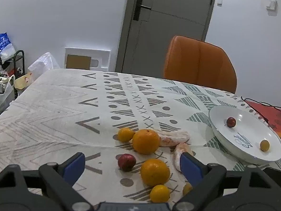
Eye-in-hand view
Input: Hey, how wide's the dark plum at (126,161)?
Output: 0.026 m
